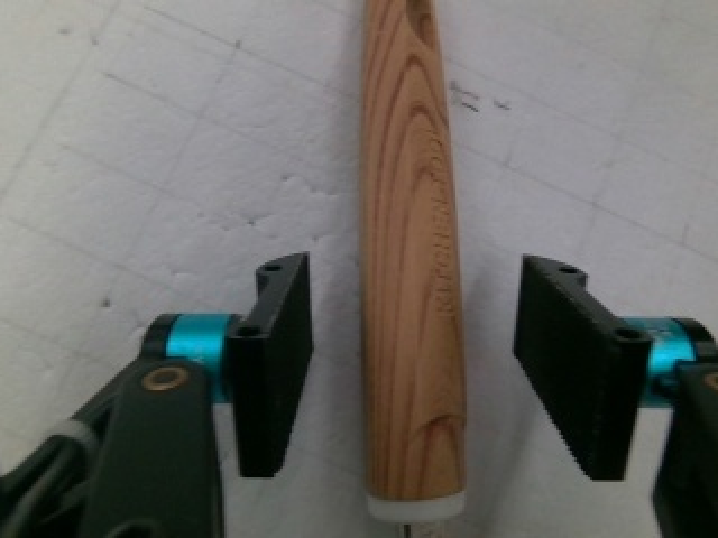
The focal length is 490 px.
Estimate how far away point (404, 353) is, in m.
0.088
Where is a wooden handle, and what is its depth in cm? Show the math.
Pixel: (409, 279)
Opposite edges: (362, 267), (458, 267)
Size in the image = 458 − 362 = 96 px
Real size ≈ 1.8 cm
Depth = focal length × real size ÷ size in the image = 490 × 1.8 ÷ 96 = 9.2 cm
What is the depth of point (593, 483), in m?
0.108
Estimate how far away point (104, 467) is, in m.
0.050
